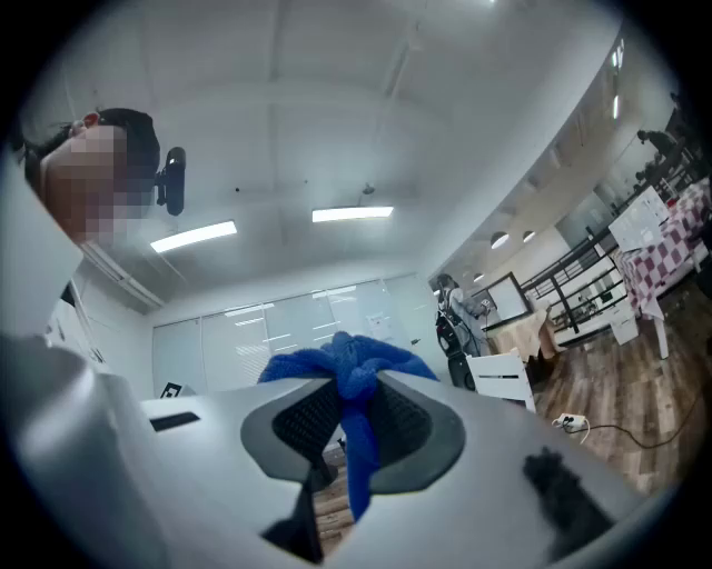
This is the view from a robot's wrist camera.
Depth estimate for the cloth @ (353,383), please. around 0.088 m
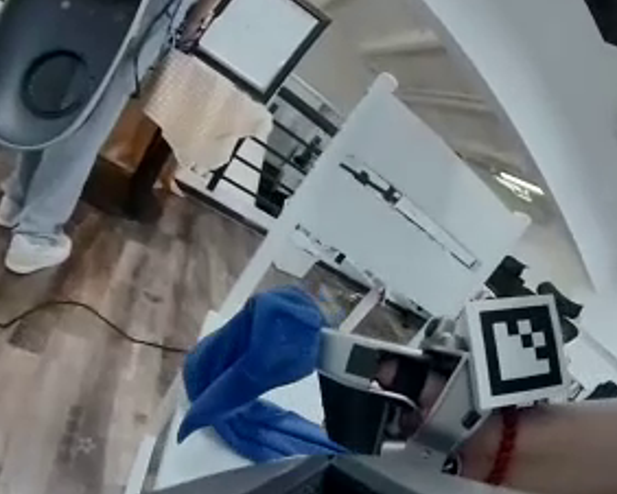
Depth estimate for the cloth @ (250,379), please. around 0.200 m
